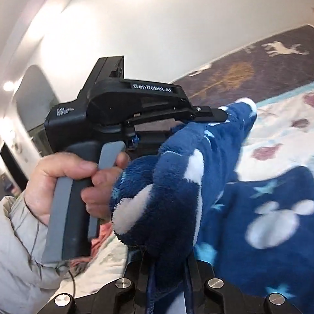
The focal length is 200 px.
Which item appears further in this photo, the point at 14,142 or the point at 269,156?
the point at 14,142

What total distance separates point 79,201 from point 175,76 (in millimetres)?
1462

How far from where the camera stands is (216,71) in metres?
1.178

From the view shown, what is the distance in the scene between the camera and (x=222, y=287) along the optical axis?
0.212 ft

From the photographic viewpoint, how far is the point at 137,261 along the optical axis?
9.0 cm

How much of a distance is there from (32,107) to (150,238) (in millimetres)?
3254

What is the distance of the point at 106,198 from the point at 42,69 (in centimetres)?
249.4

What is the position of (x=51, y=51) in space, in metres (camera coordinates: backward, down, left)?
(-1.770, -1.230, 1.171)

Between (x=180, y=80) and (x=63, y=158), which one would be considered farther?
(x=180, y=80)

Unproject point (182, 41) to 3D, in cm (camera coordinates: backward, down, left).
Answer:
(-129.9, -87.2, -16.7)

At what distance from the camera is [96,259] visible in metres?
0.604

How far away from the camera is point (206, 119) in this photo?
0.191m

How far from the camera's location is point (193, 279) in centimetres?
7.3

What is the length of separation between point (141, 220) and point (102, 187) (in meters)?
0.062

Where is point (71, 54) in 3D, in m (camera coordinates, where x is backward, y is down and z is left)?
(-1.699, -1.071, 0.865)

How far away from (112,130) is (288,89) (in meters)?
0.993

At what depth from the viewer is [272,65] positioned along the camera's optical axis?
2.992 feet

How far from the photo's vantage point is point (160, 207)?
0.286ft

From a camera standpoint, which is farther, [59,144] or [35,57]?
[35,57]

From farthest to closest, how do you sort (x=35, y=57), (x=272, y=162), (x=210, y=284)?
(x=35, y=57) > (x=272, y=162) > (x=210, y=284)

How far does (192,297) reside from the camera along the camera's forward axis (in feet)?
0.209

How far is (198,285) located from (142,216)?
0.040 m

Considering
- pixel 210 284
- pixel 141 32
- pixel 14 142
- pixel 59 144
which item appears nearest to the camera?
pixel 210 284
